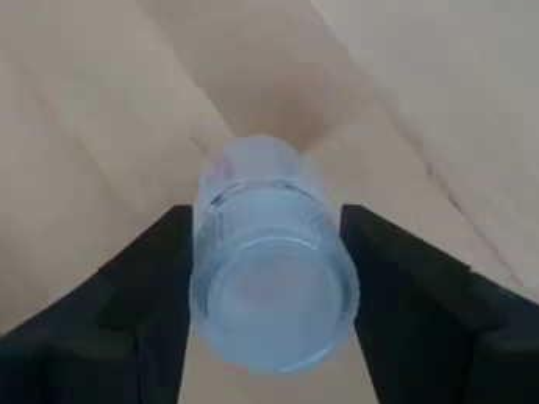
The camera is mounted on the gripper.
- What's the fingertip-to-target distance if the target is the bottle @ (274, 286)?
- The bottle @ (274, 286) is located 23 millimeters from the end effector's fingertips.
